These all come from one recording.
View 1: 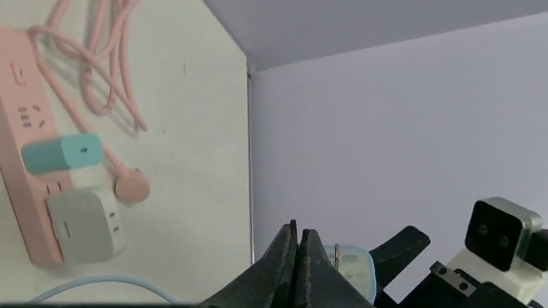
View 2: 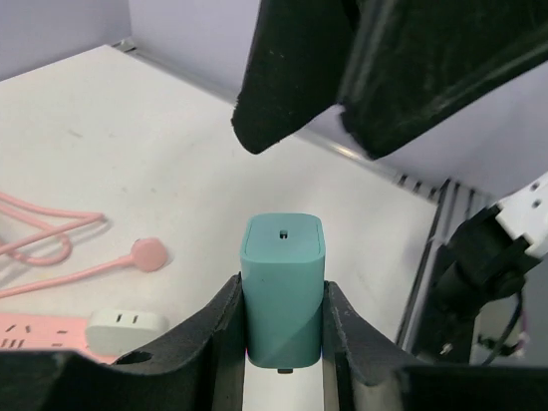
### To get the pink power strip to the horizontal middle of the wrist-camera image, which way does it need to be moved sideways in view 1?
right

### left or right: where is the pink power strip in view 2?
left

